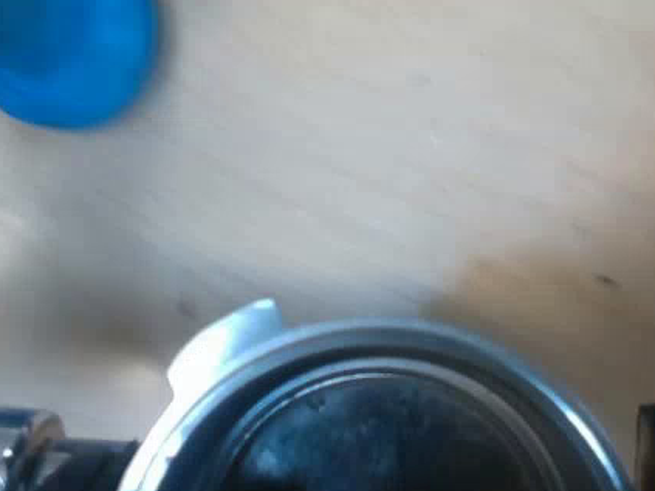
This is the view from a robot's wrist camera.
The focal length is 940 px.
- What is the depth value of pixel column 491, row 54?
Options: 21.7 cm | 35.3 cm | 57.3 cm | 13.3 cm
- 21.7 cm
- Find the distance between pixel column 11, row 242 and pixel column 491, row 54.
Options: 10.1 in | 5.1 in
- 5.1 in
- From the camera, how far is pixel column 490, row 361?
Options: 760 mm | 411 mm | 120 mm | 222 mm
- 120 mm
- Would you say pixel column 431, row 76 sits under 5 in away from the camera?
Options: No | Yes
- No
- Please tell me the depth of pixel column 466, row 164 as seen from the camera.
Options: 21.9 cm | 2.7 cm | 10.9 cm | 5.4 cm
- 21.9 cm
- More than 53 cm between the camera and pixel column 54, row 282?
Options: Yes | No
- No
